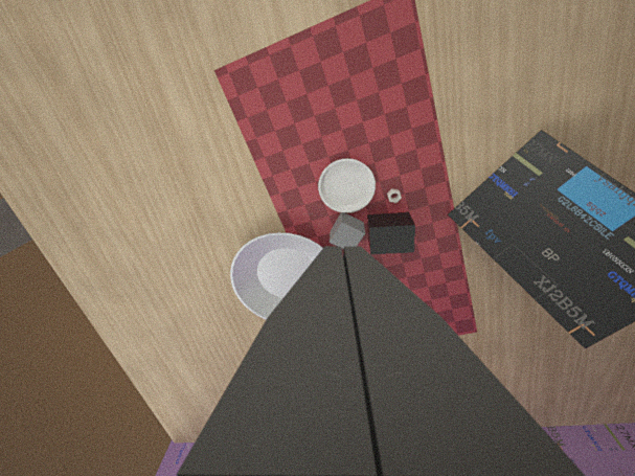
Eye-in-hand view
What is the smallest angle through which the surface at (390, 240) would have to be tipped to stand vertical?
90 deg.
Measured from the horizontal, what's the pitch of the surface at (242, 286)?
33 deg.
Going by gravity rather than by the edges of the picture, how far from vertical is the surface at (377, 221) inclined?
0 deg.
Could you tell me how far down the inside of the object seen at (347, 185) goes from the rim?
1 cm.
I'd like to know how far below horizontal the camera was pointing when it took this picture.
61 deg.
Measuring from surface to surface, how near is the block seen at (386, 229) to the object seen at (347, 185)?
2 cm.
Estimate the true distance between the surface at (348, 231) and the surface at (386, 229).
5 cm.
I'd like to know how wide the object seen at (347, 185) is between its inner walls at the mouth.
7 cm.
